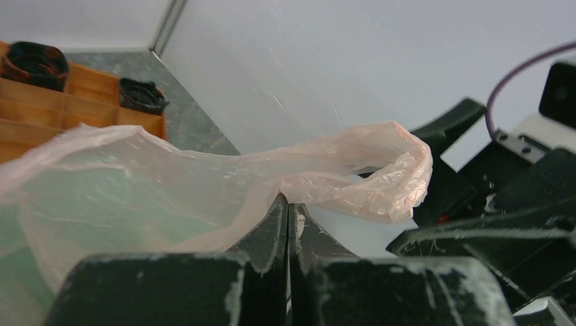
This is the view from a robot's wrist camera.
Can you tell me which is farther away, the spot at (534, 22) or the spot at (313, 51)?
the spot at (313, 51)

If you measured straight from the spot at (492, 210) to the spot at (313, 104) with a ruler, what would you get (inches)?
20.7 inches

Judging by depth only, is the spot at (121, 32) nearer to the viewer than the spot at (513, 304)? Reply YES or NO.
NO

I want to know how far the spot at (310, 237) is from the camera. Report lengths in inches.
3.5 inches

